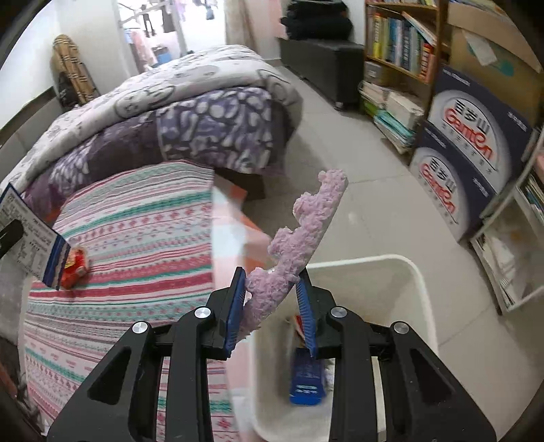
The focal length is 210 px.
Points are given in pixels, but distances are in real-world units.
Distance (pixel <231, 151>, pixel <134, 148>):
10.2 inches
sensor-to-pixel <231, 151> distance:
17.7 inches
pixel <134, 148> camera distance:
16.7 inches
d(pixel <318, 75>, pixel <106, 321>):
58.3 inches
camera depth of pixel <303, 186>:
27.9 inches
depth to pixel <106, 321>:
8.5 inches
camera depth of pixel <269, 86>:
18.3 inches
